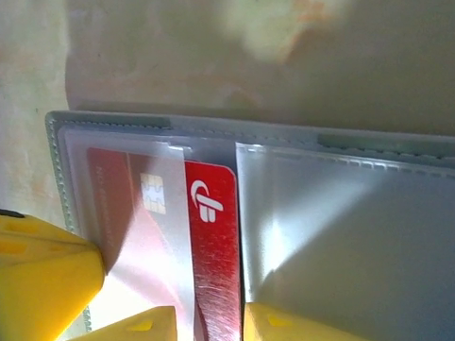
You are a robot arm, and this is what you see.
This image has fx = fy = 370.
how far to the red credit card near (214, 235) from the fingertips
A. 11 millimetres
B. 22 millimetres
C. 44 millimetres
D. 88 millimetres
B.
